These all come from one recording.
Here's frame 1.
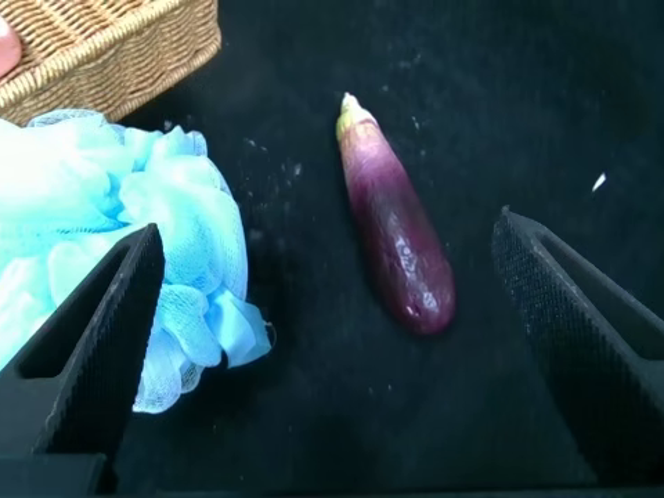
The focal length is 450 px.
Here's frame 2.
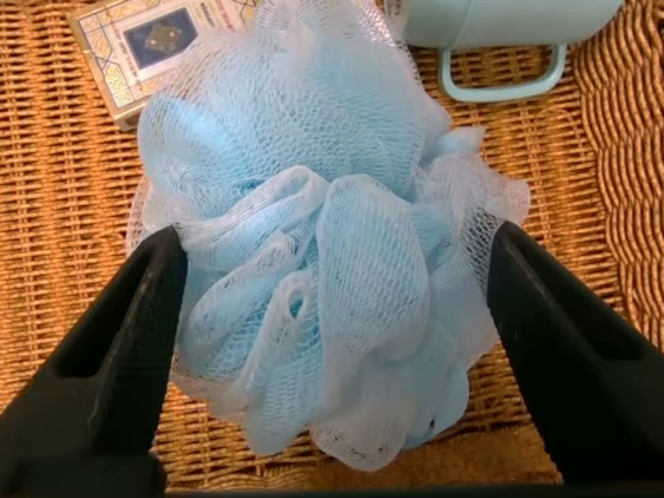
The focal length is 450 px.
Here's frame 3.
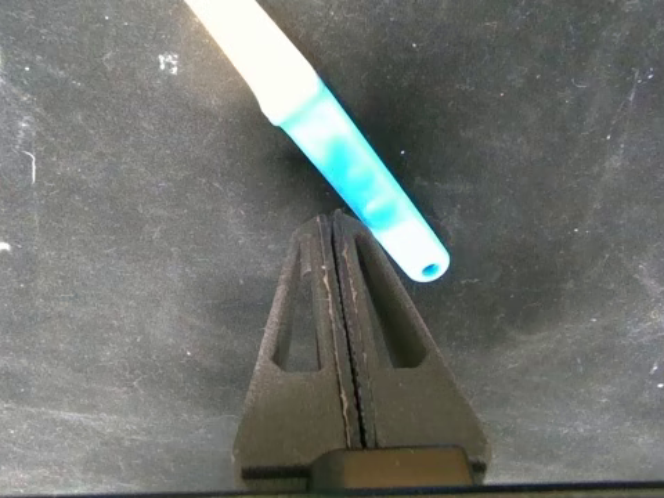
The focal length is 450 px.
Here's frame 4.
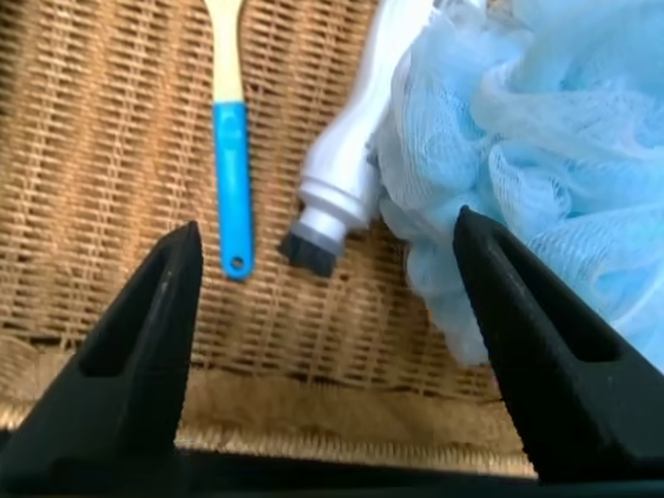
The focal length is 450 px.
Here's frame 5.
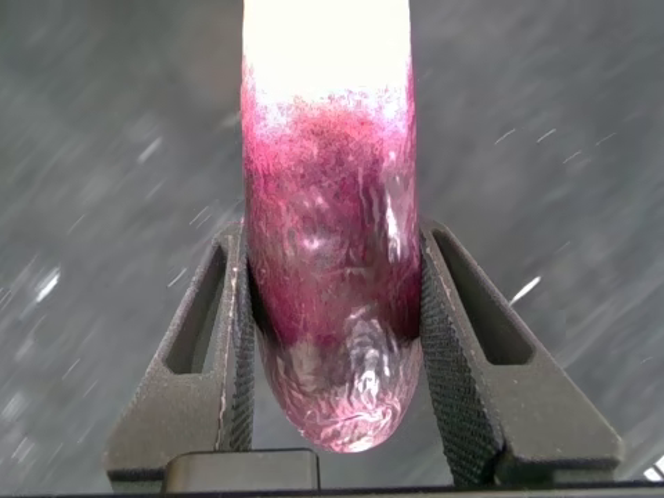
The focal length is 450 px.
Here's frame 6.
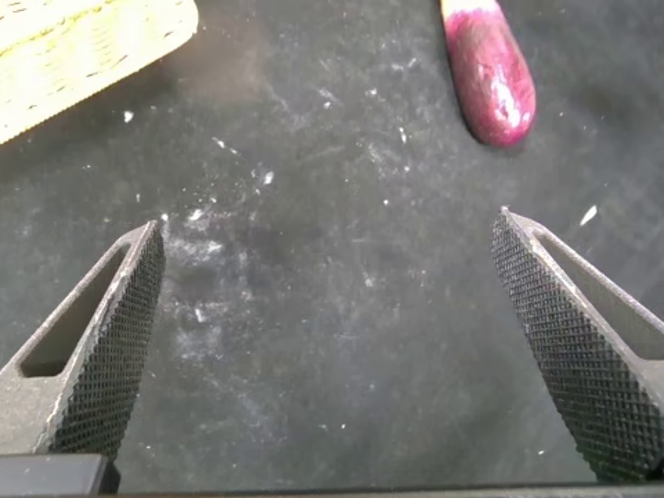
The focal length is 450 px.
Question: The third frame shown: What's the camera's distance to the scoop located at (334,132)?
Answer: About 11.1 cm

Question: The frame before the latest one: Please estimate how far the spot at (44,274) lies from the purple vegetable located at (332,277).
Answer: About 12.5 cm

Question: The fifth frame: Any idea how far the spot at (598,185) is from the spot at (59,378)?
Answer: About 28.0 cm

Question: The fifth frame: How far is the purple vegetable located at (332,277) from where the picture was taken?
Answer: About 10.0 cm

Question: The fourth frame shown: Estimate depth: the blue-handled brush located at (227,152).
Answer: About 20.1 cm

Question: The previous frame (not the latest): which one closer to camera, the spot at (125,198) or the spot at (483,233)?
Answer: The spot at (125,198)

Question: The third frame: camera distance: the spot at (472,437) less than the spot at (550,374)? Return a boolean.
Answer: True

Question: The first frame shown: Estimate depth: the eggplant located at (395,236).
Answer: About 25.9 cm

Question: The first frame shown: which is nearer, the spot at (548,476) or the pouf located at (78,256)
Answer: The pouf located at (78,256)

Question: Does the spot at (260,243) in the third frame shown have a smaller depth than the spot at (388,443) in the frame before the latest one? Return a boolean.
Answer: True

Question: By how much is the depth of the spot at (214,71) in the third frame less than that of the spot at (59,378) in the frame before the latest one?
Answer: 6.6 cm

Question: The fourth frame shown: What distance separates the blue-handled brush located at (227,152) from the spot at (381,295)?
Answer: About 10.3 cm

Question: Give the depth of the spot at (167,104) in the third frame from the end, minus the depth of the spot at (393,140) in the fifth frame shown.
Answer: 10.2 cm

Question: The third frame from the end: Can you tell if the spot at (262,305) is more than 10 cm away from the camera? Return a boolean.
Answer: True

